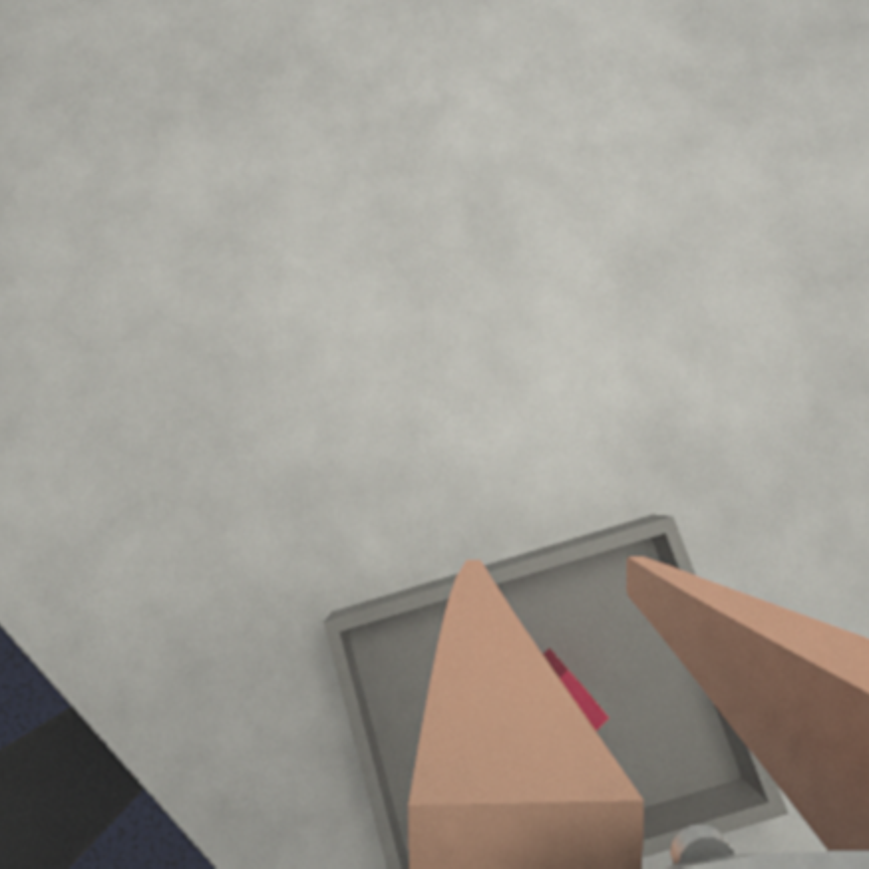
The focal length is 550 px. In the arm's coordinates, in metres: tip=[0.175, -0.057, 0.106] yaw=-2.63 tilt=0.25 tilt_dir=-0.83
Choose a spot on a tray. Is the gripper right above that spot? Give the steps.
Tray: at (599, 649)
Spot straight below the gripper: (486, 532)
Error right in the image ≈ 0.055 m
Error up in the image ≈ -0.058 m
Image right, in the arm's axes = (cos(yaw), sin(yaw)) = (cos(-2.63), sin(-2.63)) = (-0.872, -0.490)
Image up, in the arm's axes = (-sin(yaw), cos(yaw)) = (0.490, -0.872)
Move = error right × image right + error up × image up = 0.055 × (-0.872, -0.490) + (-0.058) × (0.490, -0.872) = (-0.076, 0.024) m
Goal = tip + move = (0.175, -0.057) + (-0.076, 0.024) = (0.099, -0.033) m
Length of the move = √((-0.076)² + 0.024²) = 0.080 m
Lined up (within 0.02 m)? 0.080 ≥ 0.02, so no
